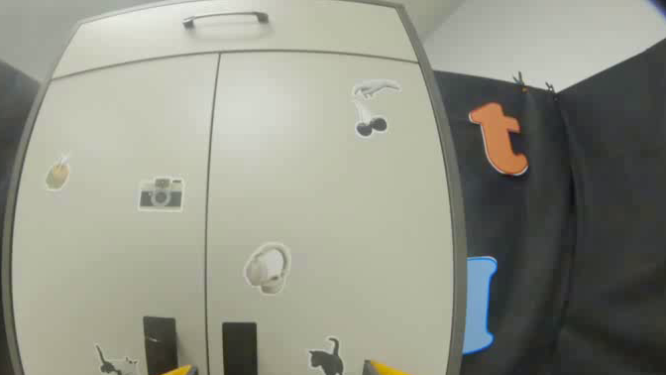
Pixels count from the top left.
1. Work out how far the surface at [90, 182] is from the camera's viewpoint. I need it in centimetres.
25.3 cm
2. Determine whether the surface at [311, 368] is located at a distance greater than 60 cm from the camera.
no
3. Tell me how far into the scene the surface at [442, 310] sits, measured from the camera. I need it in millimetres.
272 mm
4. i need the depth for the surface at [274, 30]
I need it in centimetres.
35.5 cm
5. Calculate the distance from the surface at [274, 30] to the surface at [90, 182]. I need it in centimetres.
29.7 cm
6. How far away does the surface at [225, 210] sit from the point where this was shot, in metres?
0.270 m
